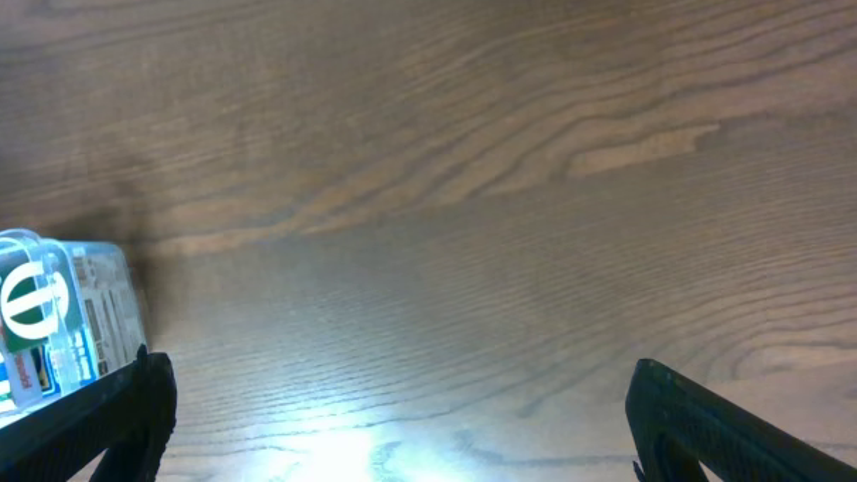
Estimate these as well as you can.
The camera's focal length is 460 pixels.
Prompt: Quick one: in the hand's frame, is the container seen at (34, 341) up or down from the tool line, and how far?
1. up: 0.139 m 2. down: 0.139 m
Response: 2

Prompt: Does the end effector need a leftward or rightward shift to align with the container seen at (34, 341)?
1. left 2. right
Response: 1

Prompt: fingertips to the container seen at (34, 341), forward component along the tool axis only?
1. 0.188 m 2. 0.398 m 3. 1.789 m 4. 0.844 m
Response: 1

